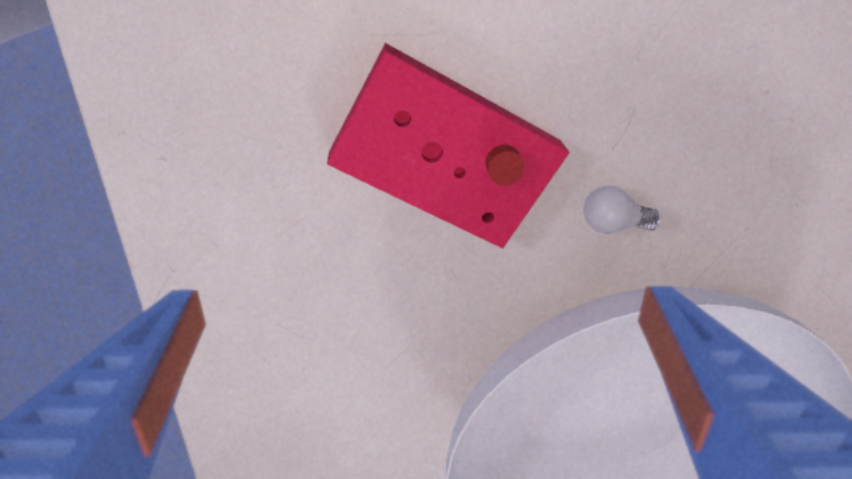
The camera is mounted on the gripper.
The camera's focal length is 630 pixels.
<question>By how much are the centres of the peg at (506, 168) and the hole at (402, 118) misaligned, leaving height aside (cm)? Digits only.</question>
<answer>5.3</answer>
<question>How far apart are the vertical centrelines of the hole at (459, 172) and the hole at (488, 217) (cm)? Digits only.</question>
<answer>2.9</answer>
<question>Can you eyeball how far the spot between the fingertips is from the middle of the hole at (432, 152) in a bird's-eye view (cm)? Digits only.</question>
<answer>4.7</answer>
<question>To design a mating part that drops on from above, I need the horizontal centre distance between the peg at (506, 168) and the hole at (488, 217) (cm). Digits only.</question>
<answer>3.1</answer>
